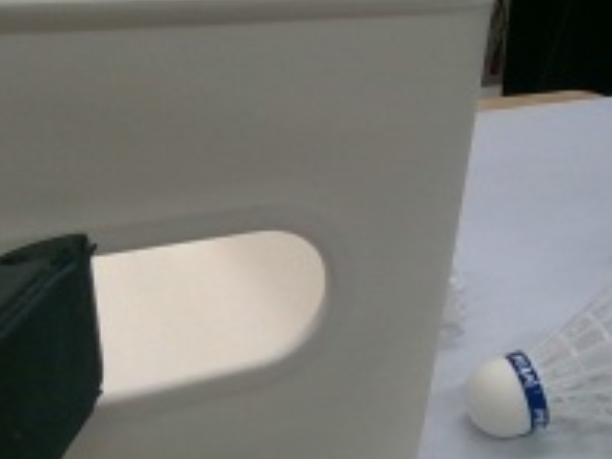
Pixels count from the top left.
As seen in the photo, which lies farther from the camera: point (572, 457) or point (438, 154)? point (572, 457)
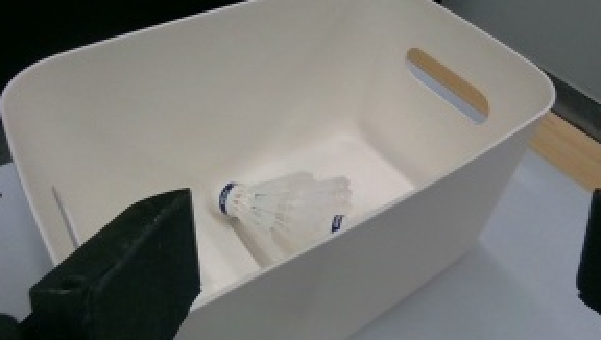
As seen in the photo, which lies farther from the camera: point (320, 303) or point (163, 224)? point (320, 303)
